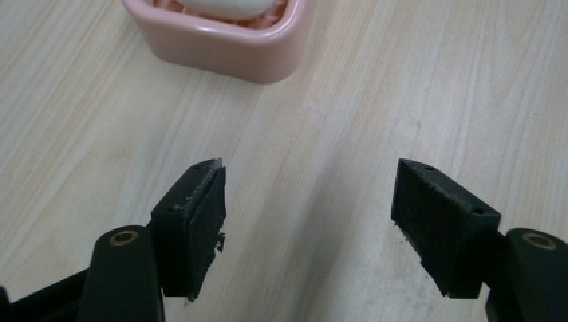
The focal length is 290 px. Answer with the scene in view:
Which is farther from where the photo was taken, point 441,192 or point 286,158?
point 286,158

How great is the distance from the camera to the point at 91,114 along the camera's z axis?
0.15 meters

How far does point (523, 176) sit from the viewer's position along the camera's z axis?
0.14 metres

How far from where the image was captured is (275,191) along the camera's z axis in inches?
5.60

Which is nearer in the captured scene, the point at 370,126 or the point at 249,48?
the point at 249,48

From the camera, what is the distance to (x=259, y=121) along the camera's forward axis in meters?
0.15

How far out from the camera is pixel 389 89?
0.15 m

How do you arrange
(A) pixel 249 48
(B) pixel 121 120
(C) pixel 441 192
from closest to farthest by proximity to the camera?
(C) pixel 441 192 → (A) pixel 249 48 → (B) pixel 121 120

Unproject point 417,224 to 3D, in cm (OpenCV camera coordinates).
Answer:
(3.9, 1.9, 8.6)

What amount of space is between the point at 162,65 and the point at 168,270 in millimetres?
123

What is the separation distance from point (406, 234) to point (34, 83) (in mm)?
194

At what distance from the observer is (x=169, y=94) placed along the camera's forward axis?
15.3cm

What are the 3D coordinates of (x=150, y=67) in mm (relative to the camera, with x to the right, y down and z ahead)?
(-72, -51, 156)

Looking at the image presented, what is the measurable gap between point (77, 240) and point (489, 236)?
16.2cm

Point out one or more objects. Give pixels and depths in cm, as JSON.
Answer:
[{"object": "dish", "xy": [221, 36], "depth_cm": 12.6}]

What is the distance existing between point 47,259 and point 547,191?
9.57 inches

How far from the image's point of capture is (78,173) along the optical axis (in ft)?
0.47

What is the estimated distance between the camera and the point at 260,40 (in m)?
0.12
